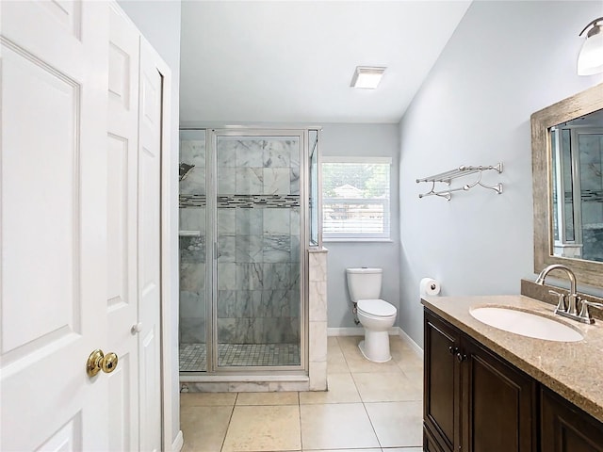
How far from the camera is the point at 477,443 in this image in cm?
116

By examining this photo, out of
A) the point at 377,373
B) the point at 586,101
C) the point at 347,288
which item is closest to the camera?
the point at 586,101

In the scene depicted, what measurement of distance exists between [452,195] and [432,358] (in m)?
1.32

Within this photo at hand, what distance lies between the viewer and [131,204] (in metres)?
1.18

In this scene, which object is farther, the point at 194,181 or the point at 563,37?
the point at 194,181

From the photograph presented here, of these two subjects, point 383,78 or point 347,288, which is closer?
point 383,78

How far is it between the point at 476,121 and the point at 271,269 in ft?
6.39

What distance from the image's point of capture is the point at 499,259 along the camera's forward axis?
1883 millimetres

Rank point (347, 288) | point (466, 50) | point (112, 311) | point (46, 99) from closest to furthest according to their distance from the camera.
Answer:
point (46, 99) < point (112, 311) < point (466, 50) < point (347, 288)

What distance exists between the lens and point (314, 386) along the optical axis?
2342 mm

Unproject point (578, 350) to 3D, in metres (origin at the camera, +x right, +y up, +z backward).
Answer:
(0.85, -0.38, -0.93)

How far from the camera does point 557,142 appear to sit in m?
1.47

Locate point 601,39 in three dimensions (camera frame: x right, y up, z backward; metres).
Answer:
(1.13, 0.71, -1.15)

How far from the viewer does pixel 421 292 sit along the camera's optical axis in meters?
2.59

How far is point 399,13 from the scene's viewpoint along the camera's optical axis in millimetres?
2209

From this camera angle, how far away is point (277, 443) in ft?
5.83

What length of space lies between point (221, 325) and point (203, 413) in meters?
0.69

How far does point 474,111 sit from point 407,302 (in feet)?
6.35

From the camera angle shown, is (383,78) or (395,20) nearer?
(395,20)

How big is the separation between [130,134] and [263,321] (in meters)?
2.03

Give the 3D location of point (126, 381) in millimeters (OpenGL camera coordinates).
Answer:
(-673, -600, -1176)

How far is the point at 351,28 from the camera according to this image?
2.32 metres

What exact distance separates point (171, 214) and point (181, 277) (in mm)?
1143
